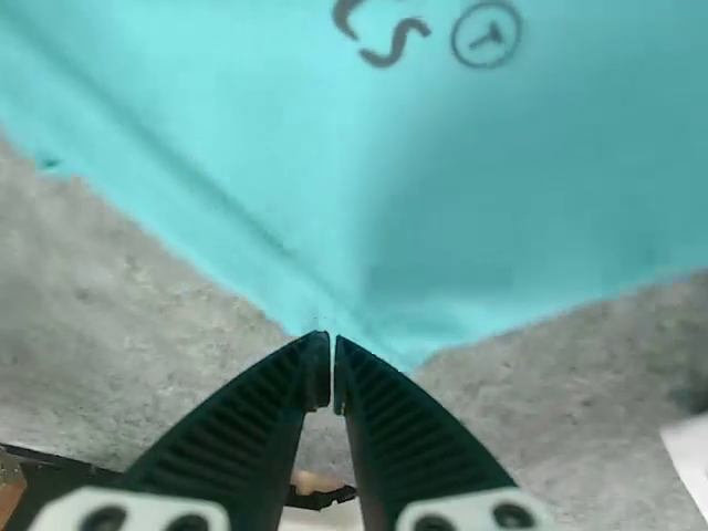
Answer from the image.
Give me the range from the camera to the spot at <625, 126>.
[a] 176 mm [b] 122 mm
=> b
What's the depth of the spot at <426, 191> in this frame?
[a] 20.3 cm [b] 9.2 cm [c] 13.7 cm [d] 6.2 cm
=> c
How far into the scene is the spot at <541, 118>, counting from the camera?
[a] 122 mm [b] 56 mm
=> a
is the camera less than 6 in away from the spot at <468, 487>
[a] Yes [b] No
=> a
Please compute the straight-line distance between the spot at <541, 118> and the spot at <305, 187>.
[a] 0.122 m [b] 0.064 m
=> b
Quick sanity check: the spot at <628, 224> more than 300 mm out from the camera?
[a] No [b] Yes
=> a
